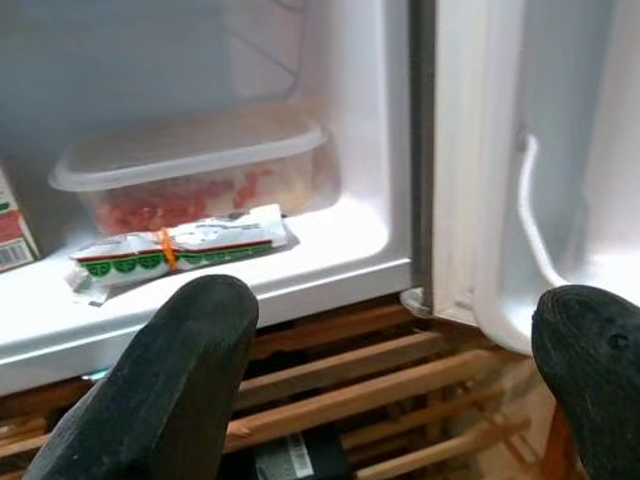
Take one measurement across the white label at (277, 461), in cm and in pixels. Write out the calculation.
True size ~ 4.3 cm
Opposite edges: (257, 468), (308, 453)
Size in the image = sqrt((308 - 257)**2 + (468 - 453)**2) = 53 px
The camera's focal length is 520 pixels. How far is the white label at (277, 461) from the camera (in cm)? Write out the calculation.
Depth = focal length * true size / size in the image = 520 * 4.3 / 53 = 42.2 cm
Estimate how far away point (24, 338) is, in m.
0.282
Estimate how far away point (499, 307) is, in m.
0.205
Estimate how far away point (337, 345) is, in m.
0.352
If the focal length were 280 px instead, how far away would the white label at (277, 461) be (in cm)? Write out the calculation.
Depth = focal length * true size / size in the image = 280 * 4.3 / 53 = 22.7 cm
